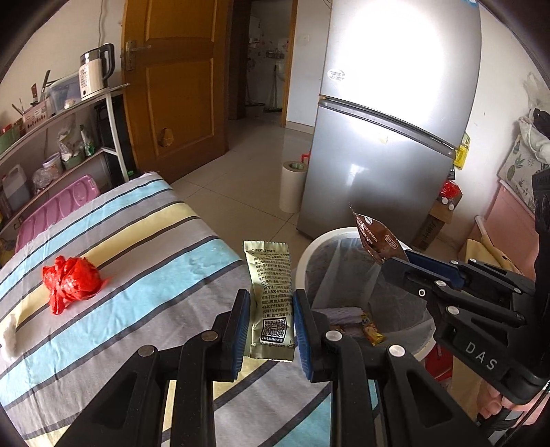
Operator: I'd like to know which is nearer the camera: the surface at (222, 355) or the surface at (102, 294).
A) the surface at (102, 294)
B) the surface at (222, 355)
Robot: B)
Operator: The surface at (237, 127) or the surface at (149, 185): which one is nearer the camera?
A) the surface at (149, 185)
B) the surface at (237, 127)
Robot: A)
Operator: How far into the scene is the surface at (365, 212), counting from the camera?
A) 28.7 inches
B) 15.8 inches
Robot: A)
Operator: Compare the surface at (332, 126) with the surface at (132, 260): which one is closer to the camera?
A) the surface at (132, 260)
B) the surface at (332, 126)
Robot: A)
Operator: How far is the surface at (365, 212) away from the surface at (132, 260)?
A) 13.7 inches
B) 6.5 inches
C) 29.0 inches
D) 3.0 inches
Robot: C)
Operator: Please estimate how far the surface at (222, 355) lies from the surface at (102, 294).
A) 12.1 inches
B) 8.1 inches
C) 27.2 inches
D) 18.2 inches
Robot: B)
